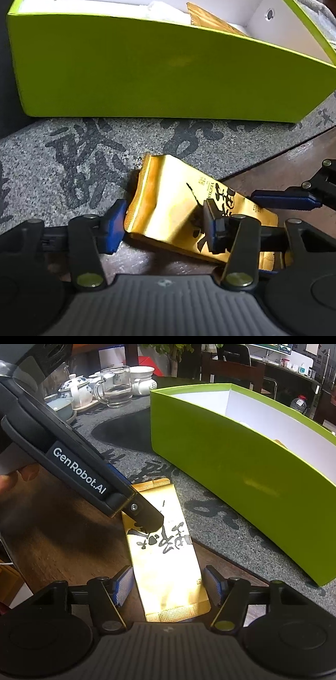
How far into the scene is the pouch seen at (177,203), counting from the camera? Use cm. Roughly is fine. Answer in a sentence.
The picture puts the pouch seen at (177,203) at a depth of 15 centimetres.

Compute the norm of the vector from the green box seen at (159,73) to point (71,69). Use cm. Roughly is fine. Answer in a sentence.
Going straight from the green box seen at (159,73) to point (71,69) covers 6 centimetres.

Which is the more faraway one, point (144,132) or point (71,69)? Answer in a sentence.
In terms of distance to the camera, between point (144,132) and point (71,69) the larger belongs to point (144,132).

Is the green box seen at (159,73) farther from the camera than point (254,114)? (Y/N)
N

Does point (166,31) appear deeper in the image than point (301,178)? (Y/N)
N

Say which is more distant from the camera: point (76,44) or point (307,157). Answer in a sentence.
Of point (76,44) and point (307,157), the more distant from the viewpoint is point (307,157).

